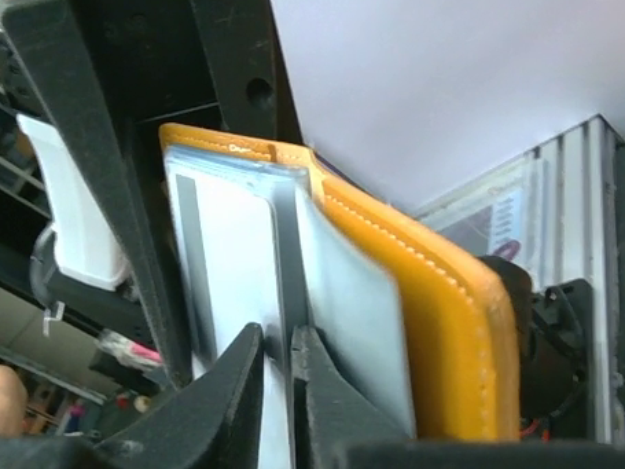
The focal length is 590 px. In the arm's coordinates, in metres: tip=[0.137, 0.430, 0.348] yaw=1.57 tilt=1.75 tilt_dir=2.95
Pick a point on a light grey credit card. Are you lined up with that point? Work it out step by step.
Light grey credit card: at (230, 249)
Spot straight below the gripper: below the image
Gap right in the image ≈ 0.003 m
Gap up in the image ≈ 0.015 m
Image right, in the arm's axes = (cos(yaw), sin(yaw)) = (cos(1.57), sin(1.57)) = (0.001, 1.000)
Image up, in the arm's axes = (-sin(yaw), cos(yaw)) = (-1.000, 0.001)
Move = gap right × image right + gap up × image up = 0.003 × (0.001, 1.000) + 0.015 × (-1.000, 0.001) = (-0.015, 0.003) m
New position = tip + move = (0.137, 0.430) + (-0.015, 0.003) = (0.122, 0.433) m
Length of the move = √((-0.015)² + 0.003²) = 0.015 m
Lined up (within 0.02 m)? 0.015 < 0.02, so yes
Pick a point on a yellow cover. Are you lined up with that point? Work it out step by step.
Yellow cover: at (442, 318)
Spot straight below the gripper: below the image
Gap right in the image ≈ 0.045 m
Gap up in the image ≈ -0.033 m, ignoring height (the point only appears above the landing spot because of the viewpoint)
Image right, in the arm's axes = (cos(yaw), sin(yaw)) = (cos(1.57), sin(1.57)) = (0.001, 1.000)
Image up, in the arm's axes = (-sin(yaw), cos(yaw)) = (-1.000, 0.001)
Move = gap right × image right + gap up × image up = 0.045 × (0.001, 1.000) + (-0.033) × (-1.000, 0.001) = (0.033, 0.045) m
New position = tip + move = (0.137, 0.430) + (0.033, 0.045) = (0.170, 0.475) m
Length of the move = √(0.033² + 0.045²) = 0.056 m
Lined up (within 0.02 m)? 0.056 ≥ 0.02, so no
